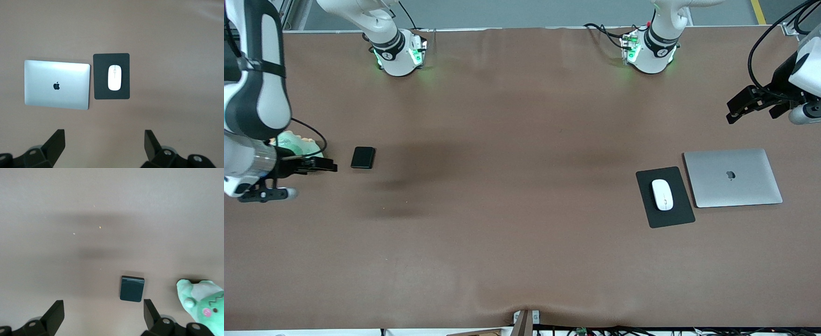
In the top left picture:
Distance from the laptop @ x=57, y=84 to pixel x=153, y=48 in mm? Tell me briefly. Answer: About 465 millimetres.
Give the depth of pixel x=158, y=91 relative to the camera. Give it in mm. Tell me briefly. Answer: Roughly 620 millimetres.
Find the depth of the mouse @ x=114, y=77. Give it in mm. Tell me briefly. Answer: Depth: 605 millimetres.
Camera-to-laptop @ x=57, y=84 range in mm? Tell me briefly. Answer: 622 millimetres or so.
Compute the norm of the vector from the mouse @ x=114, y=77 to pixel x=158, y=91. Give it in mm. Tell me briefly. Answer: About 212 millimetres.
